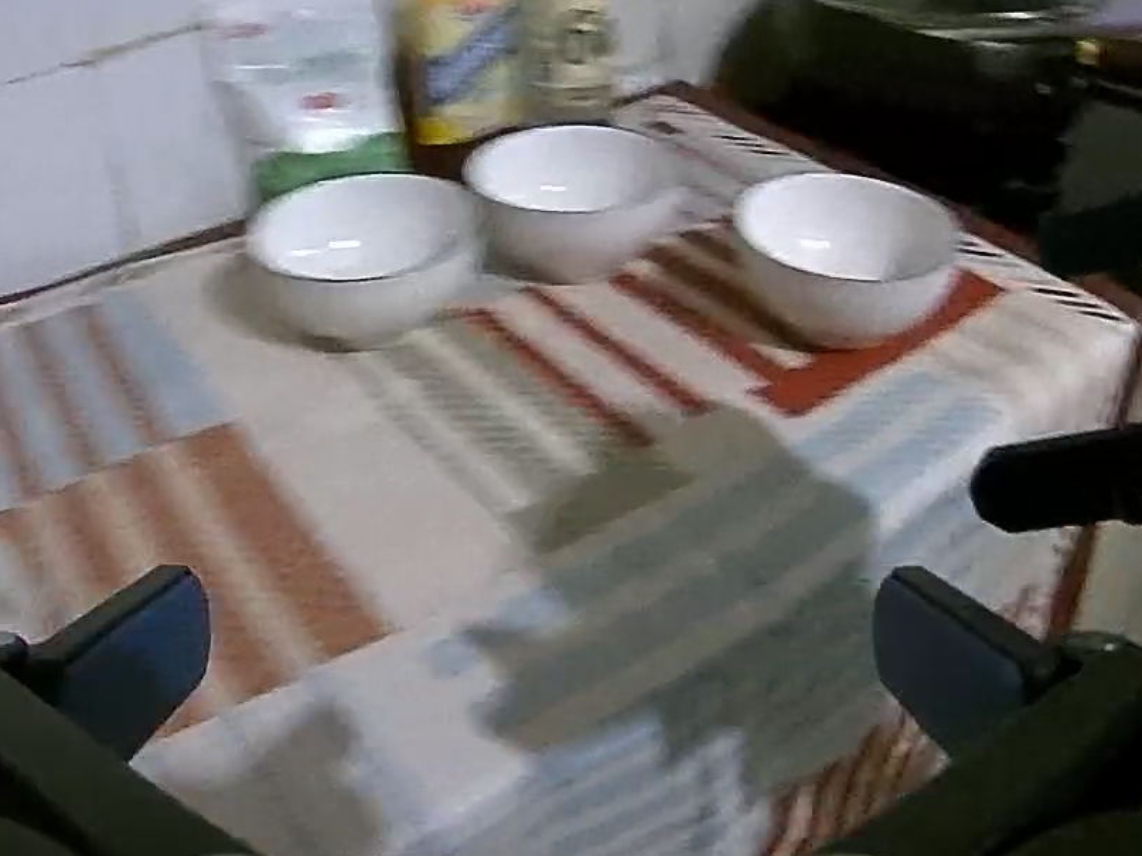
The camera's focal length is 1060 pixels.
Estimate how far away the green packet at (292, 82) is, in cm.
67.5
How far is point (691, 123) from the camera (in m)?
0.79
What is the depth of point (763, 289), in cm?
51.8
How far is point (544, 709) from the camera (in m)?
0.35
